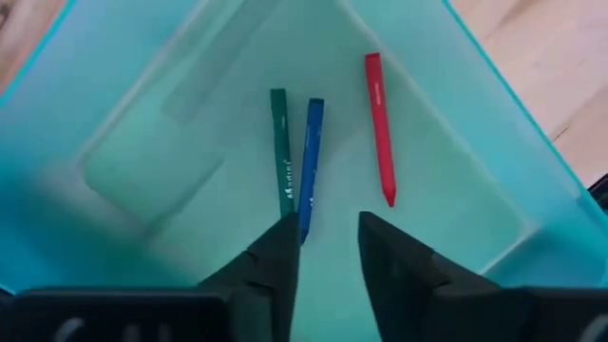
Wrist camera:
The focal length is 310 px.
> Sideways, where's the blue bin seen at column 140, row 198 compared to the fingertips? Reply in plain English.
Laterally, the blue bin seen at column 140, row 198 lies away from the gripper tips by 4.2 inches left.
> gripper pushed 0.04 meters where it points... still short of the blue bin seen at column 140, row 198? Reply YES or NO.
YES.
